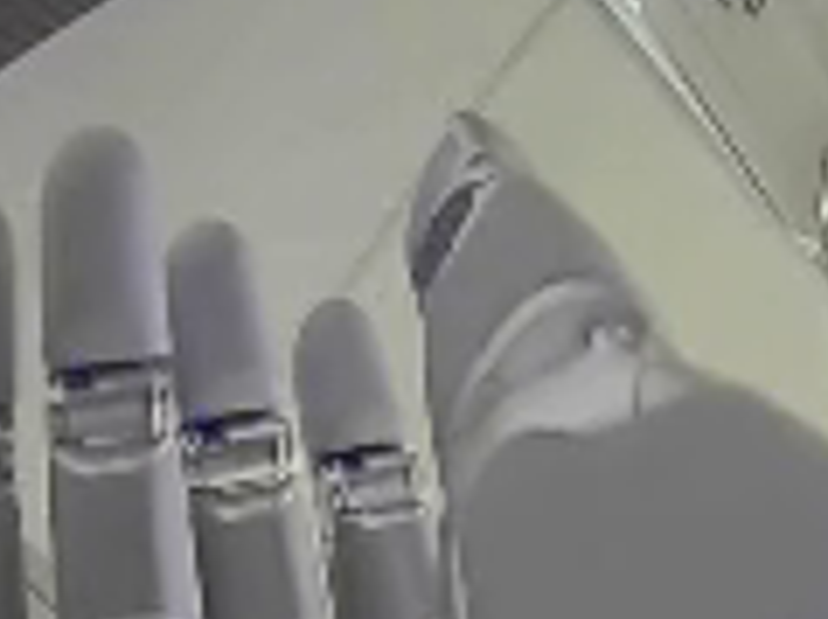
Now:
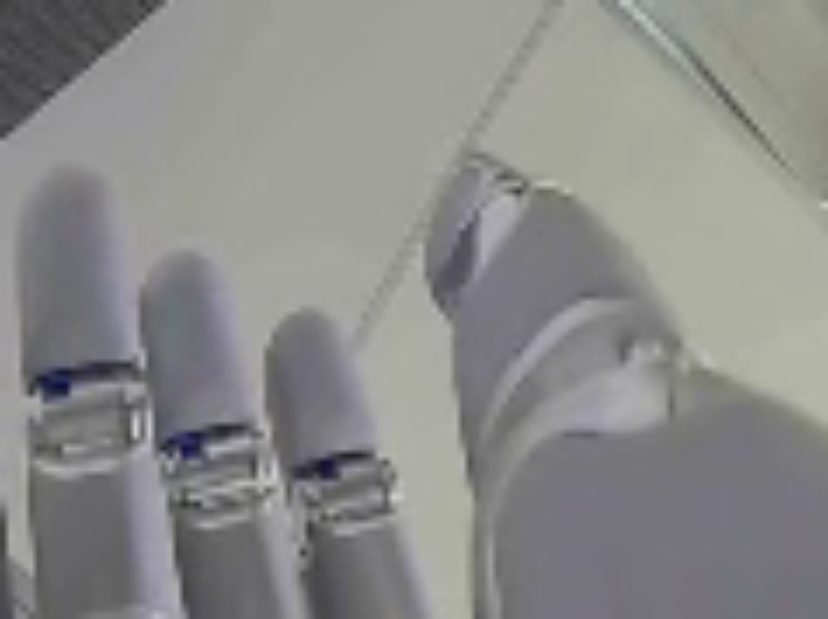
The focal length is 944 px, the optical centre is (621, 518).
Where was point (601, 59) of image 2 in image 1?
[597, 64]
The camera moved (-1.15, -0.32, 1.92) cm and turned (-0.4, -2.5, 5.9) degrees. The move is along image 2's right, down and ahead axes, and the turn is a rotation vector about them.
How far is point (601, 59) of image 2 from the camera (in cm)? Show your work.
Same point in image 1: (597, 64)
Lens distortion: too large to triangulate
Depth by eye ~ 134.7 cm
